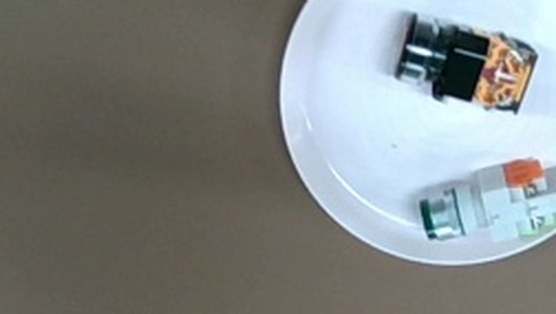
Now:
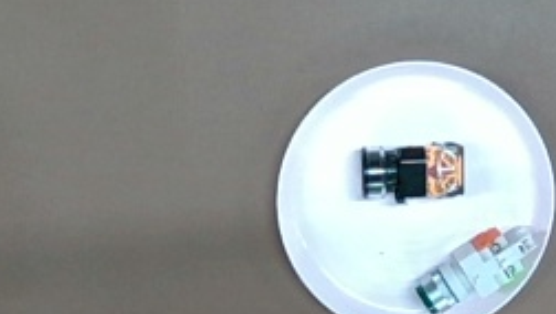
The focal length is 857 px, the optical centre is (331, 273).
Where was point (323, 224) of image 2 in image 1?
[335, 89]
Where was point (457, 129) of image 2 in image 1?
[537, 27]
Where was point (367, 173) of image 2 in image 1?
[409, 48]
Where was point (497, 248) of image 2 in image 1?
[532, 191]
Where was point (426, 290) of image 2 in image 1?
[432, 209]
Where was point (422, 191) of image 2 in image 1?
[468, 94]
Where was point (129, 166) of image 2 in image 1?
out of view
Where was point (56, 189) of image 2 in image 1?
out of view
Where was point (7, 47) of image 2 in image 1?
out of view
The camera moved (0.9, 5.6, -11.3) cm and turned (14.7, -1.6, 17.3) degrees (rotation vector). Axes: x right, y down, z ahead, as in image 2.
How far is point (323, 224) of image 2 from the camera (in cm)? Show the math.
Same point in image 1: (335, 89)
Lens distortion: small
With the camera's turn undone = (335, 89) rotated by (-14.7, 1.6, -17.3) degrees = (337, 312)
Shift in y = 312 - 224 = 88 px
Pixels from centre = 312 - 273 = 39 px
Depth = (focal length * move down - pixels from centre * move ahead) / shift = (857 * 5.6 - 39 * (-11.3)) / 88 = (4799.2 - (-440.7)) / 88 = 5239.9 / 88 = 59.5 cm
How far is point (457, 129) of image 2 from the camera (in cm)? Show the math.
Same point in image 1: (537, 27)
Lens distortion: small
With the camera's turn undone = (537, 27) rotated by (-14.7, 1.6, -17.3) degrees = (505, 199)
Shift in y = 199 - 129 = 70 px
Pixels from centre = 199 - 273 = -74 px
Depth = (focal length * move down - pixels from centre * move ahead) / shift = (857 * 5.6 - (-74) * (-11.3)) / 70 = (4799.2 - 836.2) / 70 = 3963 / 70 = 56.6 cm
